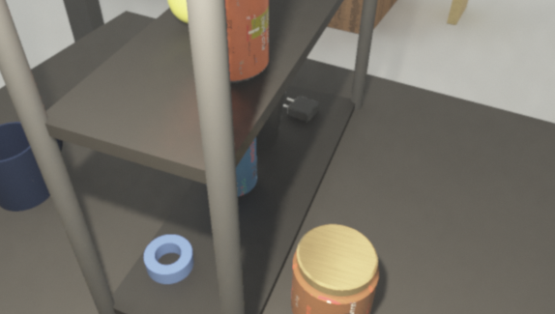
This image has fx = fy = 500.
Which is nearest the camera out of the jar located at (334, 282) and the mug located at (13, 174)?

jar

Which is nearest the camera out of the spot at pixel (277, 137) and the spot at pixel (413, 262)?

spot at pixel (413, 262)

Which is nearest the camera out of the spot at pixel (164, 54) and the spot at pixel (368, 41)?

spot at pixel (164, 54)

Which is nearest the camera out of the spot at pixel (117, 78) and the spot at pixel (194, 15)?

spot at pixel (194, 15)

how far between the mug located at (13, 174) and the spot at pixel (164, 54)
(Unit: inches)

12.7

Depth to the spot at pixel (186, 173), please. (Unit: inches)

13.7

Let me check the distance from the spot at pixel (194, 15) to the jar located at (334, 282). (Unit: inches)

12.6

